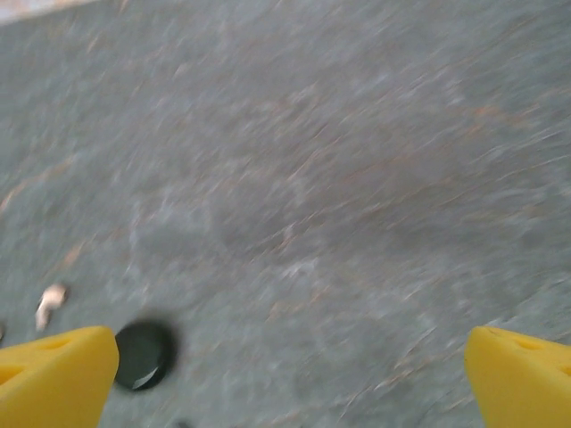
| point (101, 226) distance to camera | 309 millimeters |
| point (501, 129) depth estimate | 257 millimeters |
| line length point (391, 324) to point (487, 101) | 186 millimeters |
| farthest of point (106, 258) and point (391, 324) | point (106, 258) |
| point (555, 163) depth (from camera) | 240 millimeters |
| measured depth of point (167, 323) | 263 millimeters |
